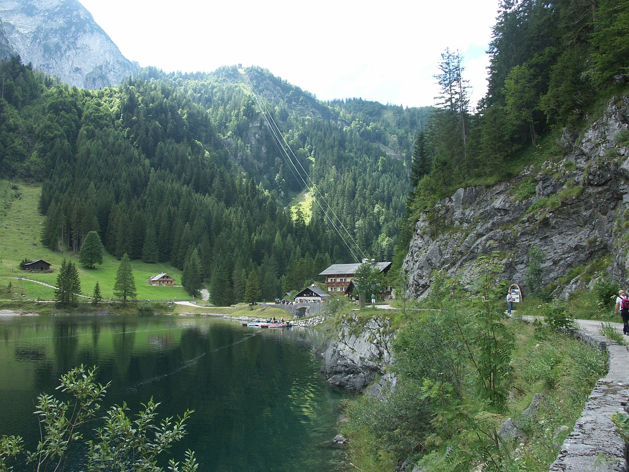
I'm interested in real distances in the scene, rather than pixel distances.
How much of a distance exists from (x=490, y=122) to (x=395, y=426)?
36.2 metres

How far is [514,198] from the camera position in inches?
1475

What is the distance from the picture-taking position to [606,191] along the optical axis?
2864 centimetres

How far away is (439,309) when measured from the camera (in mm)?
16750

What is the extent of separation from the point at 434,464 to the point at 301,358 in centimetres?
4531

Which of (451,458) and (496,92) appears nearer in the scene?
(451,458)

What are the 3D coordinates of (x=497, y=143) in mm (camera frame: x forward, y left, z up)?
(41031, -19232, 9681)

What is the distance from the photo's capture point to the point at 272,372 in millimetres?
44094

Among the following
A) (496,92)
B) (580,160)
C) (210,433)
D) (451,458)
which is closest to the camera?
(451,458)

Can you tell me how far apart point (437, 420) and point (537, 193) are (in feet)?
102

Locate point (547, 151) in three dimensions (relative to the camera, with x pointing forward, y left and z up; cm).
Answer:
(3691, -2204, 796)

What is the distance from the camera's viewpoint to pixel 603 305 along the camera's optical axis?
23.4 meters

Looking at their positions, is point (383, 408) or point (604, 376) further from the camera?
point (383, 408)

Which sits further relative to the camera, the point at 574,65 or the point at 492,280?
the point at 574,65

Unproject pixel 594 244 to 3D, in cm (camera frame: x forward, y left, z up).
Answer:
(2938, -2105, -61)

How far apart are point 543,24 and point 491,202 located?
22.1 meters

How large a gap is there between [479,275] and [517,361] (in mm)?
7032

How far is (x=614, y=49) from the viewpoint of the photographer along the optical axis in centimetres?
2981

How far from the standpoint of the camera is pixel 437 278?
12.1 m

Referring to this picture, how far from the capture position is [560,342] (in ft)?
47.8

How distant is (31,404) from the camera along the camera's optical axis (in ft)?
97.6

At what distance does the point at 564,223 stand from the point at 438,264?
1377cm

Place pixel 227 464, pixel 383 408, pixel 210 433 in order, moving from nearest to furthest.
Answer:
pixel 383 408, pixel 227 464, pixel 210 433
